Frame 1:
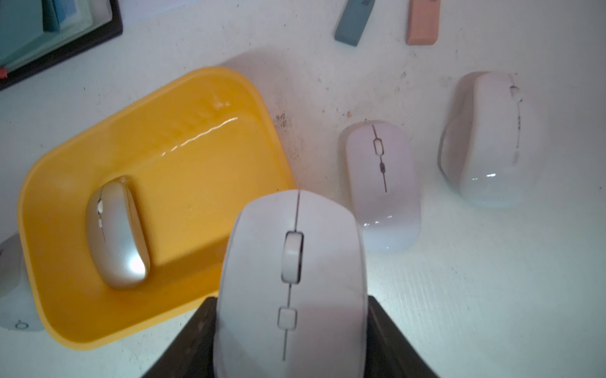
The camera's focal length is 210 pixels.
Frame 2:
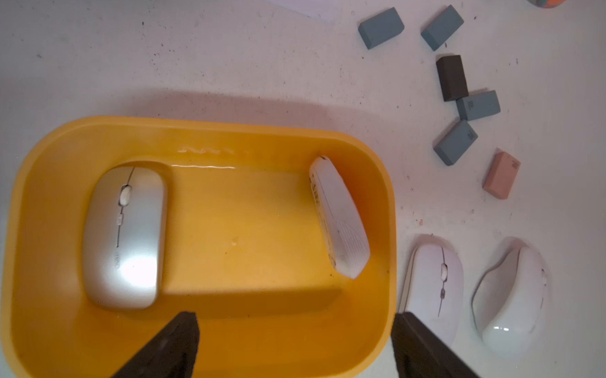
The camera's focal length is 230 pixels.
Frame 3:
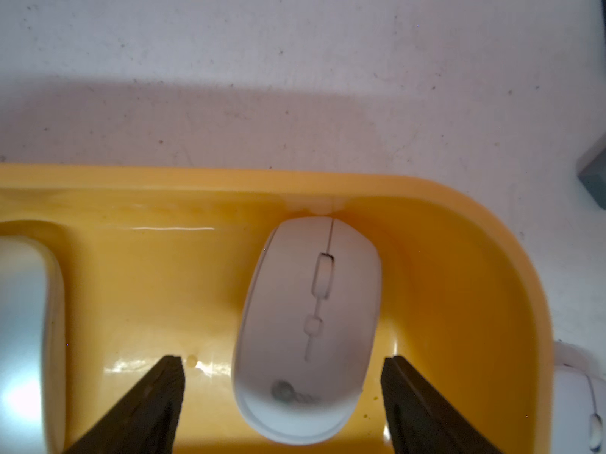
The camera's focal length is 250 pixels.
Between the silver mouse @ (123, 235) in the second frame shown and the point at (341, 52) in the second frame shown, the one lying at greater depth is the point at (341, 52) in the second frame shown.
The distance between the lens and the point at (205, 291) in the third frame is 13 centimeters.
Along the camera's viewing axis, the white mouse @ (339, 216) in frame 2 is 17 centimeters out.
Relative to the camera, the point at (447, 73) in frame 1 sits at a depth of 21 centimeters.
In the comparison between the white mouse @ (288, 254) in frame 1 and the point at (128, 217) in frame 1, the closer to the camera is the white mouse @ (288, 254) in frame 1.
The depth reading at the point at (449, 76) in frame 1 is 21 centimeters.
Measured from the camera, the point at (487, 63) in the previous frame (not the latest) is 28 centimeters away.
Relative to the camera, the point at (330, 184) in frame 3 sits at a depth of 7 centimeters.
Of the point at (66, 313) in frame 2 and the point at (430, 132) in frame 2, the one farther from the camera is the point at (430, 132) in frame 2.
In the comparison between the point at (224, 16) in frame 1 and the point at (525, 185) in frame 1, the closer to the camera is the point at (525, 185) in frame 1.
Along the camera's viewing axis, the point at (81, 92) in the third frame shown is 12 centimeters out.
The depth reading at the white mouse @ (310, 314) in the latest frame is 9 centimeters.
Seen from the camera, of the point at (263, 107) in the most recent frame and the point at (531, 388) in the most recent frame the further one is the point at (263, 107) in the most recent frame.
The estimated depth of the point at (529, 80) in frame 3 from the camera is 14 centimeters.
